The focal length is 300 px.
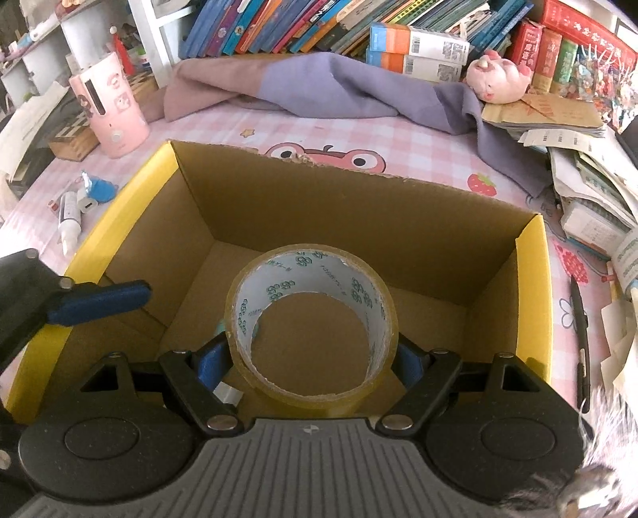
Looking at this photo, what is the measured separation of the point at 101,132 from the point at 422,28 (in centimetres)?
50.9

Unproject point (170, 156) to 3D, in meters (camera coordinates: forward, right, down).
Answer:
(0.179, -0.096, -0.075)

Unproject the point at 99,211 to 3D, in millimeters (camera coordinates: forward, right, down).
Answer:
(321, -281, -71)

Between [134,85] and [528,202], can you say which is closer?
[528,202]

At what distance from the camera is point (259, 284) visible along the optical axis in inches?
5.48

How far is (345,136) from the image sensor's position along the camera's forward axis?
35.0cm

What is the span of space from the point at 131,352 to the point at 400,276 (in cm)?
20.9

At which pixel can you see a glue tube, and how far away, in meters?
[70,217], 0.283 meters

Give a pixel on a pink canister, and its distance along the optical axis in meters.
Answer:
(112, 108), 0.314 meters

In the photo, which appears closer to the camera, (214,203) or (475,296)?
(475,296)

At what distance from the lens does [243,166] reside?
0.565 feet

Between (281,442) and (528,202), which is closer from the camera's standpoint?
(281,442)

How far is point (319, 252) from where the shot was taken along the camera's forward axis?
14.0cm

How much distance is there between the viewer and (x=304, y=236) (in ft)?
0.699

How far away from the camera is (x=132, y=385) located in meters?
0.065

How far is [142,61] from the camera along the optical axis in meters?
0.492

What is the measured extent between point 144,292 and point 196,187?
0.095 metres

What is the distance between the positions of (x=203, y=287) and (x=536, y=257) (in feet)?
0.804

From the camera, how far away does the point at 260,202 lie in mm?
197
